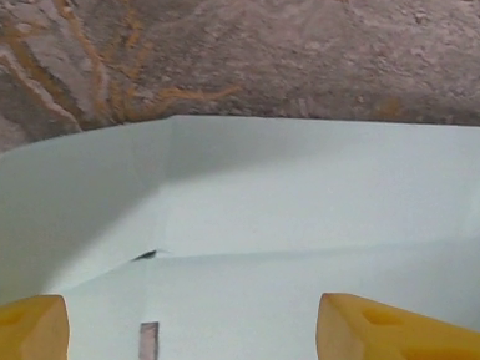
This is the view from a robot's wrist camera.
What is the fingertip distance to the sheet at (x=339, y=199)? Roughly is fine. 7 cm
